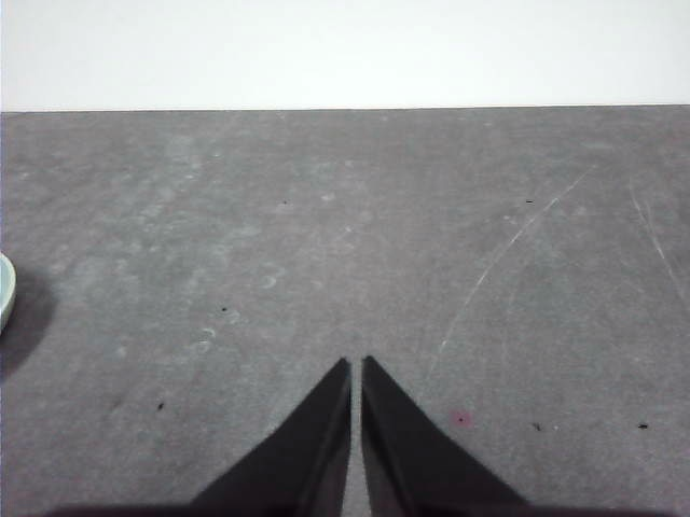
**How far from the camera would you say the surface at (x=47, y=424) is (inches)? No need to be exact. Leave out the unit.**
10

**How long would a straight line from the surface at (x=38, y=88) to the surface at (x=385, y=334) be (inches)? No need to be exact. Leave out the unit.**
27

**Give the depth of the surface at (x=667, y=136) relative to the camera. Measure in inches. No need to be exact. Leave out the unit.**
23

